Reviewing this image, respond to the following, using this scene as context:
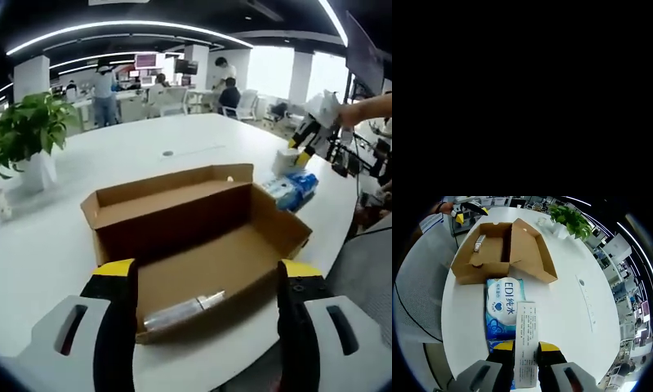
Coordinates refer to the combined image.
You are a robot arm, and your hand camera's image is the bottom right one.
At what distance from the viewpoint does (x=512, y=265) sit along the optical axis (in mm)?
183

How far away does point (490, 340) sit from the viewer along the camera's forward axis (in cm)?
15.6

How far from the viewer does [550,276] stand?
0.784 feet

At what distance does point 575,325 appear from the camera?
0.907ft

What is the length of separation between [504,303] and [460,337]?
0.163 metres

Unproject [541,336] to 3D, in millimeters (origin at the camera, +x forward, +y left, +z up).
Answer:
(230, -42, -99)

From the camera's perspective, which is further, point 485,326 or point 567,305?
point 567,305

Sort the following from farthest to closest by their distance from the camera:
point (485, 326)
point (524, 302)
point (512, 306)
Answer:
1. point (485, 326)
2. point (512, 306)
3. point (524, 302)

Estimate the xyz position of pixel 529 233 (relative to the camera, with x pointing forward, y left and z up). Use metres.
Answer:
(0.331, -0.013, 0.342)

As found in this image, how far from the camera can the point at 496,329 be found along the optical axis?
0.155m

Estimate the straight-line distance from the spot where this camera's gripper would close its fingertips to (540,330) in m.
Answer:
0.115

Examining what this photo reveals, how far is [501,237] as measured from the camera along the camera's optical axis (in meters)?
0.327

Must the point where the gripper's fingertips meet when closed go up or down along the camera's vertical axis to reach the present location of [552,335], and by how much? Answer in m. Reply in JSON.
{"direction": "down", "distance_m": 0.049}

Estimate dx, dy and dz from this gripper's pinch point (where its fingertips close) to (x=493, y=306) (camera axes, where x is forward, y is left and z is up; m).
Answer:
(0.031, 0.075, 0.047)

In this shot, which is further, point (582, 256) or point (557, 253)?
point (582, 256)

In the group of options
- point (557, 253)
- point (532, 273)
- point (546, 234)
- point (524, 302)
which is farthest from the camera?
point (546, 234)

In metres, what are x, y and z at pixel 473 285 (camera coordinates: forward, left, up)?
(0.224, 0.161, 0.049)

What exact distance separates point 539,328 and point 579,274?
37.1 centimetres

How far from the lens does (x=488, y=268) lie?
0.576 feet

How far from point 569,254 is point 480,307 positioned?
558mm

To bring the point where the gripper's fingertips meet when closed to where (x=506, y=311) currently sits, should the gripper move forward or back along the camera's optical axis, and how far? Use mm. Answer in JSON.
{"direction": "forward", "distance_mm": 34}

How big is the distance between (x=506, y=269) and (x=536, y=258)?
0.146 m

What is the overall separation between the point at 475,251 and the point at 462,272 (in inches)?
6.48

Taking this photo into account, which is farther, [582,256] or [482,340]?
[582,256]

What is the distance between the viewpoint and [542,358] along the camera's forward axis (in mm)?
67

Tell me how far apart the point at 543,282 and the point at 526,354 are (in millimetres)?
256

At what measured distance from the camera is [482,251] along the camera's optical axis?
0.881 feet
